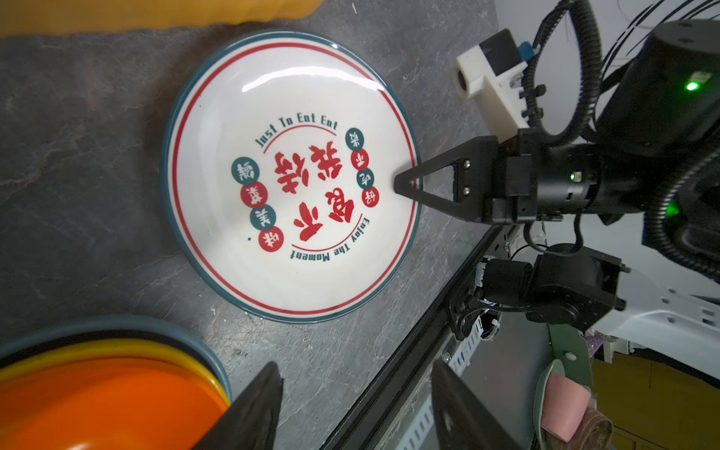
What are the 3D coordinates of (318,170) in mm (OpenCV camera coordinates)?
(-32, -45, 207)

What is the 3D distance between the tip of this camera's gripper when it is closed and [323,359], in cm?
15.1

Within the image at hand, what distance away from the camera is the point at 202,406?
111mm

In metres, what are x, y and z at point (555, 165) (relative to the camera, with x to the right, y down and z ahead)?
(0.155, -0.047, 0.197)

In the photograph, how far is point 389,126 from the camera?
23.3cm

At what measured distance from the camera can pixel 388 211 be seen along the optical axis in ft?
0.801

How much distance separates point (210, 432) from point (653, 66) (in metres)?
0.272

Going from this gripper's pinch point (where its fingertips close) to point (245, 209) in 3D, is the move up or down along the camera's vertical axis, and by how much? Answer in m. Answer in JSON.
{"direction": "up", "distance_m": 0.064}

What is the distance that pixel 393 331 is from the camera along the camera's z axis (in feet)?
0.938

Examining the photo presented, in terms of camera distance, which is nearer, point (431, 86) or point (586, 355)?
point (431, 86)

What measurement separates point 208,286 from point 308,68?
164mm

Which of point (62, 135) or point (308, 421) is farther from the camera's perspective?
point (308, 421)

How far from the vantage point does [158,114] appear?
153 millimetres

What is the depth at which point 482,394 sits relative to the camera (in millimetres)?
409

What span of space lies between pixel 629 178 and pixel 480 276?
0.209 metres

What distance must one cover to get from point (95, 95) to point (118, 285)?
0.324 feet

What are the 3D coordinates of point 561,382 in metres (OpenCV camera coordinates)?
(0.433, 0.303, 0.531)

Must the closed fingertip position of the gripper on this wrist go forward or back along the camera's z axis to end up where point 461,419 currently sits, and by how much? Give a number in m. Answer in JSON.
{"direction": "back", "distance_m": 0.026}

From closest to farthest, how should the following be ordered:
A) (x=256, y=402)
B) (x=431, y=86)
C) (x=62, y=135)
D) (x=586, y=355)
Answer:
(x=256, y=402), (x=62, y=135), (x=431, y=86), (x=586, y=355)

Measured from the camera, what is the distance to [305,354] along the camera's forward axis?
0.715 feet

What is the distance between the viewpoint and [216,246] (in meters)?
0.165

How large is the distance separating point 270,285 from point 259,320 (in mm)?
31

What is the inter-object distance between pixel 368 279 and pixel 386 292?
0.054 m

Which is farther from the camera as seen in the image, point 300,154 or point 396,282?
point 396,282

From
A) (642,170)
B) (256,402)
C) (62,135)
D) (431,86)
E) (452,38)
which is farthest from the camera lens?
(452,38)

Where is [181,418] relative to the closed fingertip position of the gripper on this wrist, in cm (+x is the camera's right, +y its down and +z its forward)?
(-7.6, 2.6, 1.6)

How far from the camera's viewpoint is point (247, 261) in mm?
179
